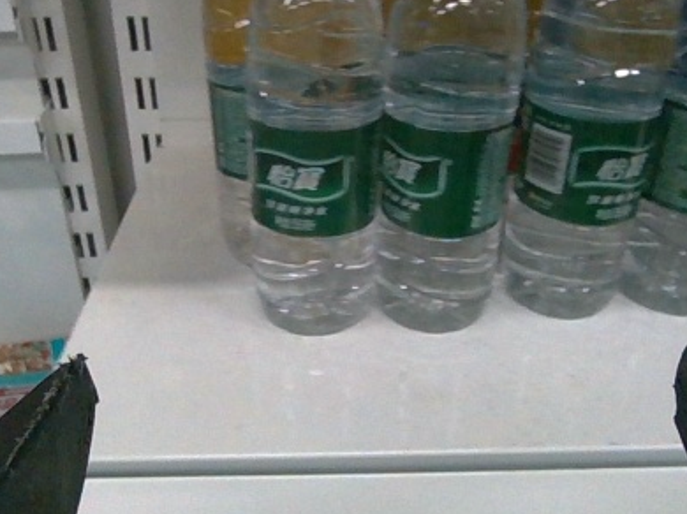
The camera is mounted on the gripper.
Operator: Estimate the distance from the camera to pixel x=631, y=234. (in cm)
Robot: 38.1 centimetres.
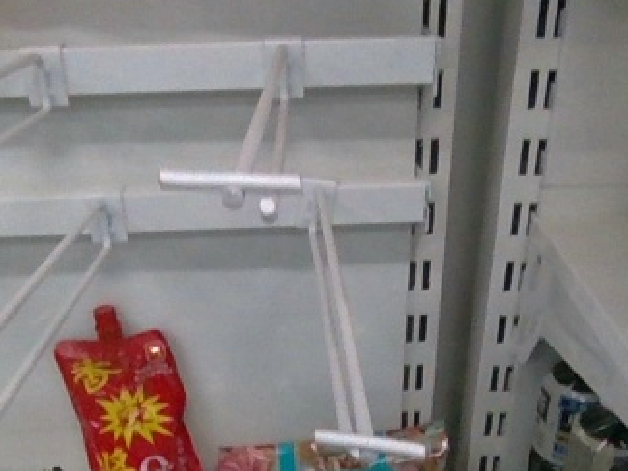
Operator: Estimate the distance from the camera to pixel x=462, y=180. (in cm)
Robot: 61.5 centimetres.
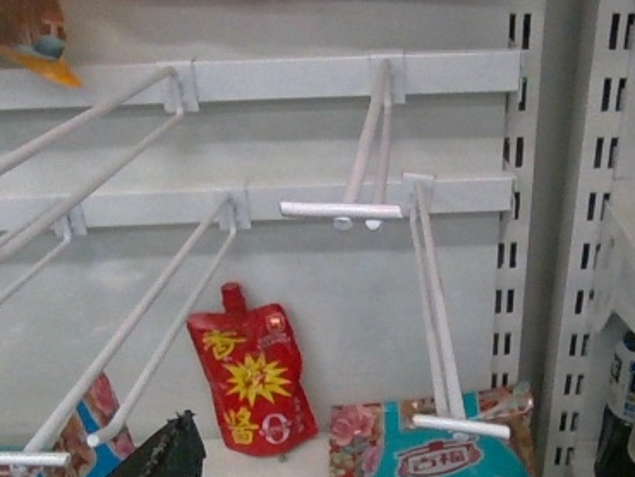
Operator: Estimate the distance from the camera to pixel x=227, y=127. (in cm)
Robot: 56.2 centimetres.
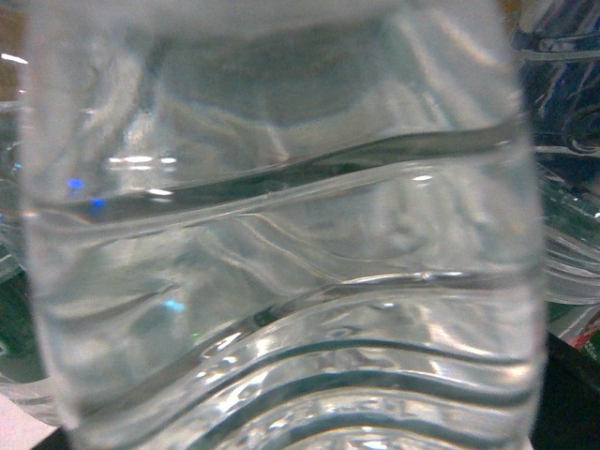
Operator: Estimate the distance from the camera to pixel x=577, y=408. (in cm)
Robot: 6.8 centimetres.
